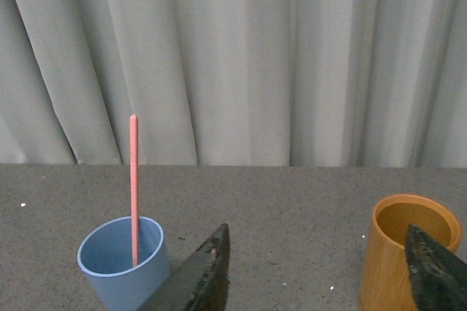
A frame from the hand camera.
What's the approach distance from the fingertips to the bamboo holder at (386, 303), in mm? roughly 147 mm
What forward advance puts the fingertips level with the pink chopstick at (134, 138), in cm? roughly 23.2 cm
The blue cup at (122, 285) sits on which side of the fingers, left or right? left
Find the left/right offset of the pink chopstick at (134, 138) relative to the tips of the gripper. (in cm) left by 15.5 cm
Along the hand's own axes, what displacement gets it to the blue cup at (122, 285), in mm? left by 152 mm / down by 190 mm / forward by 135 mm
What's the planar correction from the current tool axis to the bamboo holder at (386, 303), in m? right by 0.094 m / down by 0.229 m
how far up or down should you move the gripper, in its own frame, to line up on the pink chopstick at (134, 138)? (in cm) down by 9.1 cm
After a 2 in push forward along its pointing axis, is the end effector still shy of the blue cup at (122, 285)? yes
